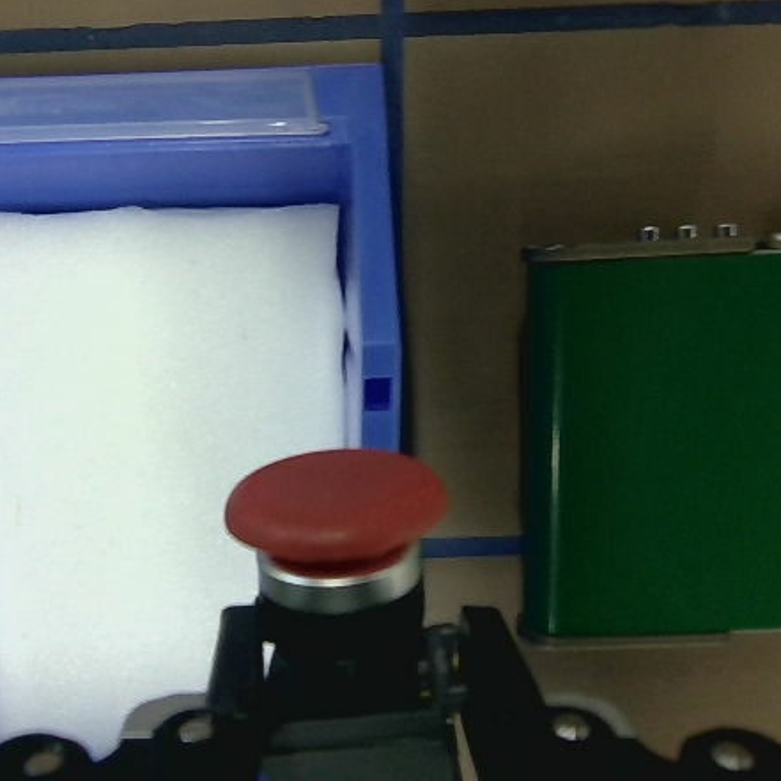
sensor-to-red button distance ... 141 mm.
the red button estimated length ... 39 mm.
